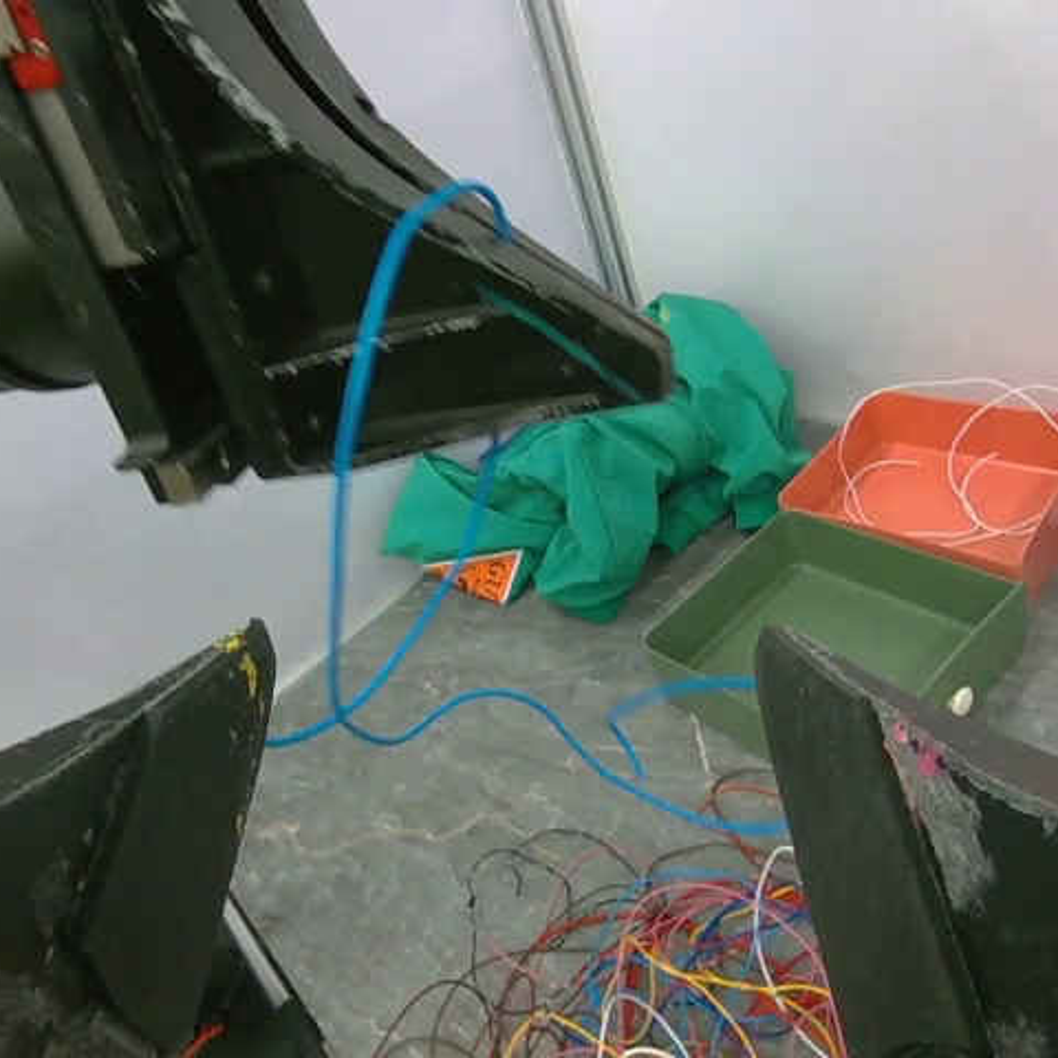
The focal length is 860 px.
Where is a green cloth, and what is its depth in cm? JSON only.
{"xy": [605, 486], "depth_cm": 72.1}
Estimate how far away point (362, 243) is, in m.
0.165
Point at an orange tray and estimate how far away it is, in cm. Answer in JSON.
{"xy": [1030, 479], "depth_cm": 72.0}
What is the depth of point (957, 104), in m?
0.639
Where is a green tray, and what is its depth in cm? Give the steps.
Position in the image: (937, 627)
Edges: (692, 593), (1026, 622)
Size in the image = √((1026 − 692)² + (622 − 593)²) = 335 px
Actual size ≈ 22.9 cm
Distance from the camera = focal length × actual size / size in the image = 860 × 22.9 / 335 = 58.8 cm
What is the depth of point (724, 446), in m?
0.770
